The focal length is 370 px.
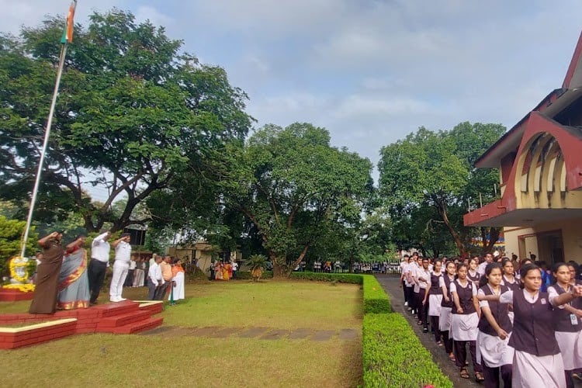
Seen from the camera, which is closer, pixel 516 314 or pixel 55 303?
pixel 516 314

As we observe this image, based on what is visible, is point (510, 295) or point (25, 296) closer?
point (510, 295)

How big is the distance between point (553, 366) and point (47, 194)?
17.5m

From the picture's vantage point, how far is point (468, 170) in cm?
2558

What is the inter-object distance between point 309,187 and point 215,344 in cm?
1662

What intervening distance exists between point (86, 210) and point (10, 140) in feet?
11.8

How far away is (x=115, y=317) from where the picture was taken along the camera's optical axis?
723 centimetres

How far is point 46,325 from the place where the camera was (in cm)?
619

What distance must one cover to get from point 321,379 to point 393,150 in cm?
2246

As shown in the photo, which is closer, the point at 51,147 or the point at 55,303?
the point at 55,303

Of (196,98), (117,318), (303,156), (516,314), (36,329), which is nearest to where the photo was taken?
(516,314)

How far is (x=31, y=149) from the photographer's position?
14031 millimetres

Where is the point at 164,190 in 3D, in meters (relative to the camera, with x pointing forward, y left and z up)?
(21.58, 7.44, 0.21)

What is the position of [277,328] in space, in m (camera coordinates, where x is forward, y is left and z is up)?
(7.81, 0.29, -2.87)

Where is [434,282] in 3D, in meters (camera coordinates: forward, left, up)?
(7.01, -2.76, -1.70)

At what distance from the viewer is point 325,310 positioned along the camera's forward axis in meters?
10.5

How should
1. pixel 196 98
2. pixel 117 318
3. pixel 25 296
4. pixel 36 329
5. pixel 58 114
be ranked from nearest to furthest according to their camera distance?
pixel 36 329, pixel 117 318, pixel 25 296, pixel 58 114, pixel 196 98

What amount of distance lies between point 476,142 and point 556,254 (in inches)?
551

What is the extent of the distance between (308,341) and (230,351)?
150 centimetres

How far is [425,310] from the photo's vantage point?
803 centimetres

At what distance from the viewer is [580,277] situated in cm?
568

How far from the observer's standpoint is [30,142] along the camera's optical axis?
45.2ft

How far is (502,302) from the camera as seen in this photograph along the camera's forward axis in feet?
12.1
